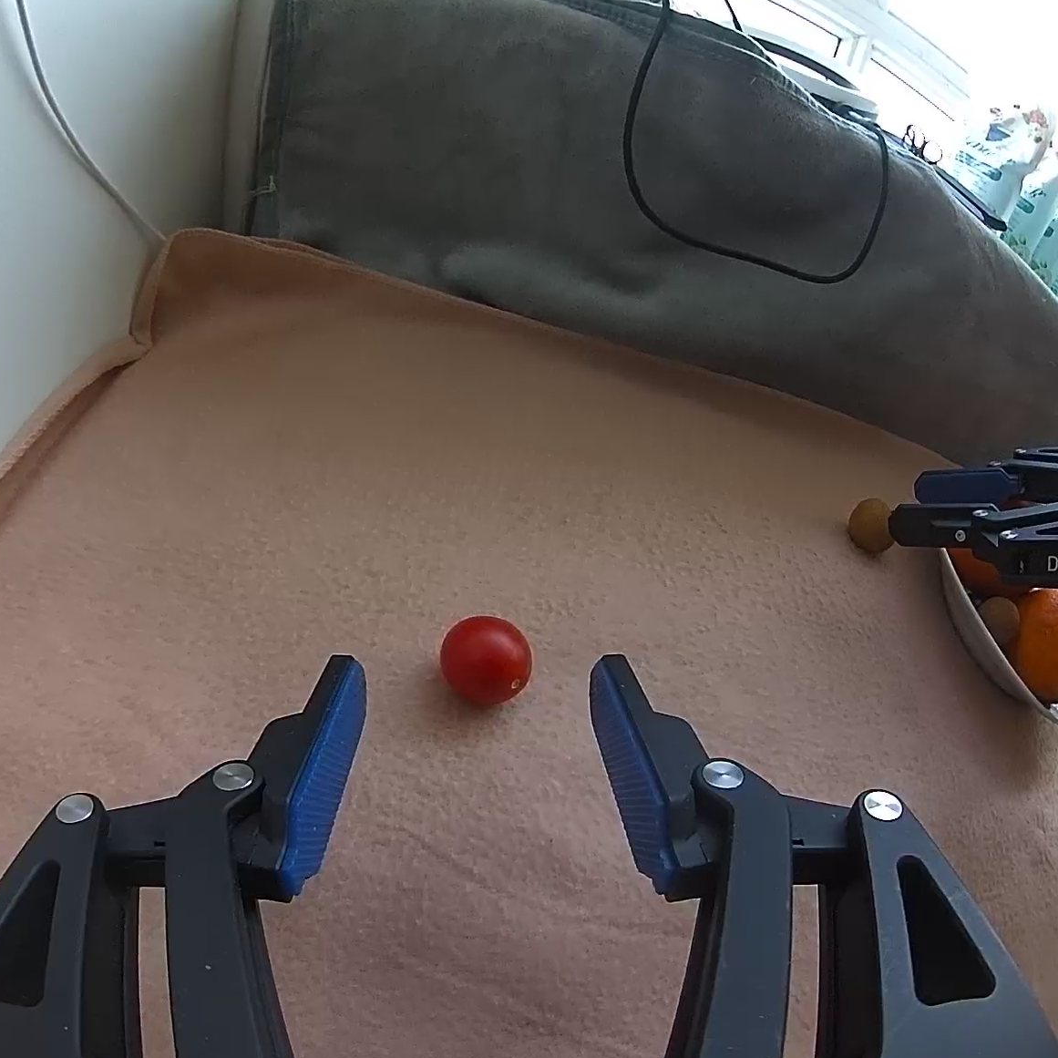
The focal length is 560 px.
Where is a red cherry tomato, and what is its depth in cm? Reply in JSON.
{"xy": [486, 671], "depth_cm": 13.9}
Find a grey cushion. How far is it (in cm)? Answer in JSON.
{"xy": [618, 197], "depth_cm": 23.8}
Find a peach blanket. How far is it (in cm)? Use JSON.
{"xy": [399, 484], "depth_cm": 20.2}
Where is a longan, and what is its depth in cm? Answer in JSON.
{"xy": [870, 525], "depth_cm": 23.2}
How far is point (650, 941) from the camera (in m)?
0.108
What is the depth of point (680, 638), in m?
0.182
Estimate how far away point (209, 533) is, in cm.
16.7
